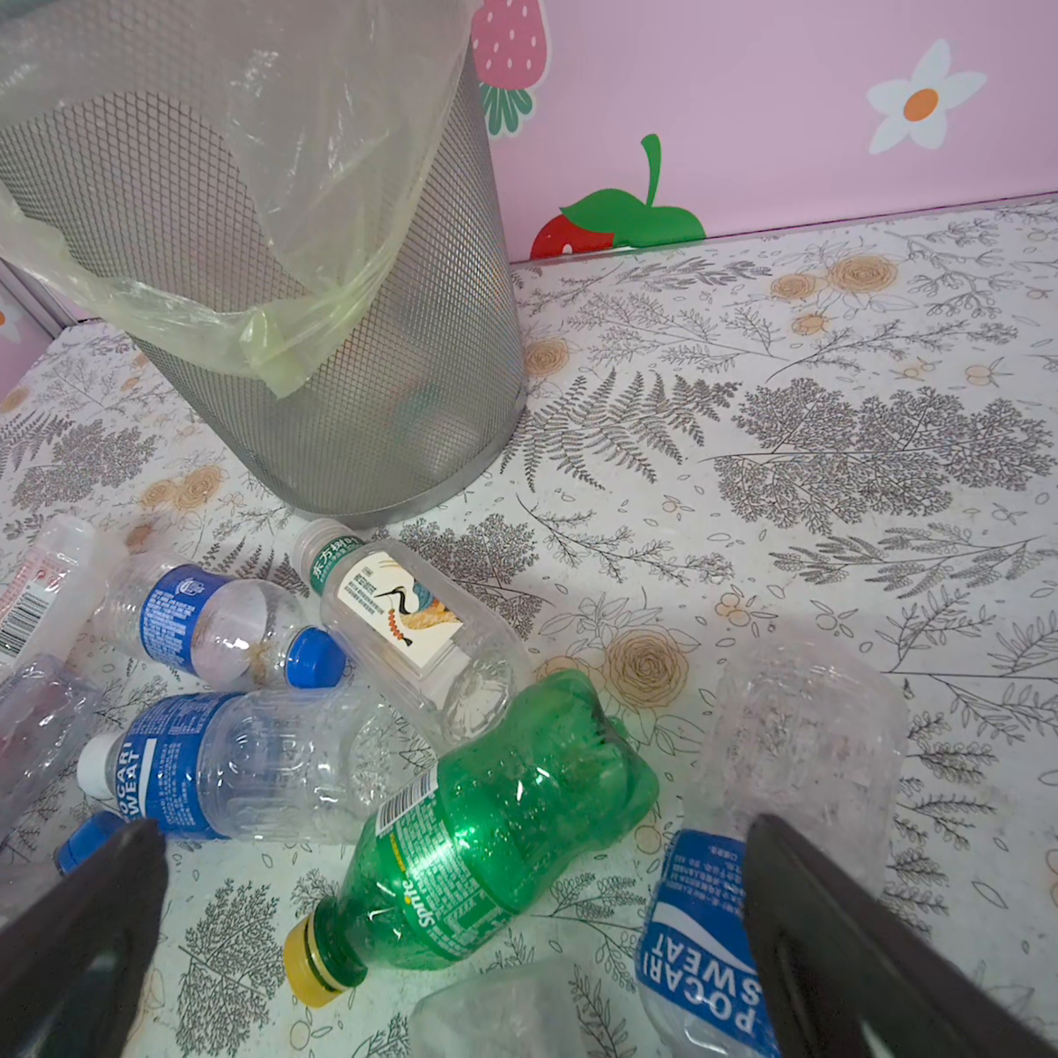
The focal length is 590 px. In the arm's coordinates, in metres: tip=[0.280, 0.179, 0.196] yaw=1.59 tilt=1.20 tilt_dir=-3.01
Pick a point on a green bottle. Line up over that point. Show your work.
Green bottle: at (533, 770)
Where the gripper would land: (590, 979)
Gap right in the image ≈ -0.004 m
Gap up in the image ≈ 0.053 m
Image right, in the arm's axes = (cos(yaw), sin(yaw)) = (cos(1.59), sin(1.59)) = (-0.019, 1.000)
Image up, in the arm's axes = (-sin(yaw), cos(yaw)) = (-1.000, -0.019)
Move = gap right * image right + gap up * image up = -0.004 * (-0.019, 1.000) + 0.053 * (-1.000, -0.019) = (-0.053, -0.005) m
New position = tip + move = (0.280, 0.179) + (-0.053, -0.005) = (0.227, 0.174) m
Length of the move = sqrt((-0.053)^2 + (-0.005)^2) = 0.053 m
Lined up before the move (within 0.02 m)? 0.053 >= 0.02, so no
